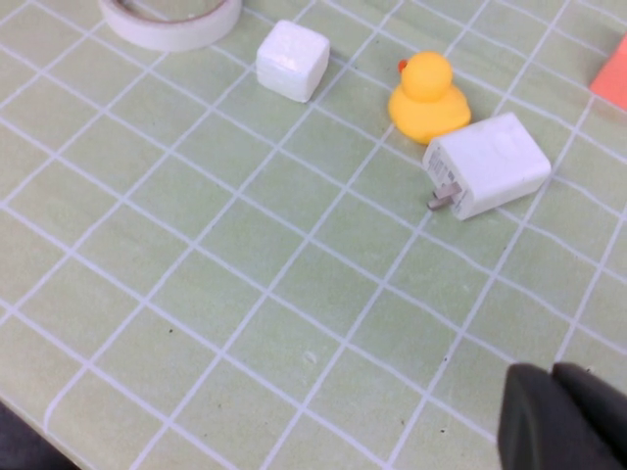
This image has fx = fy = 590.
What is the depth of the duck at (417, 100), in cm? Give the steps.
True size ≈ 4.1 cm
Endpoints: (389, 114), (452, 84)
Apparent size = √((452 - 389)² + (114 - 84)²) = 70 px
Distance from the camera = focal length × true size / apparent size = 590 × 4.1 / 70 = 34.6 cm
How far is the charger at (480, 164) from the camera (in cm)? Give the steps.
True size ≈ 5.0 cm
Endpoints: (466, 127), (497, 206)
Apparent size = √((497 - 466)² + (206 - 127)²) = 85 px
Distance from the camera = focal length × true size / apparent size = 590 × 5.0 / 85 = 34.7 cm
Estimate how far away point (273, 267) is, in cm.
33.2
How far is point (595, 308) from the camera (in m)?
0.339
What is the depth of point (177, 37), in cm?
38.3
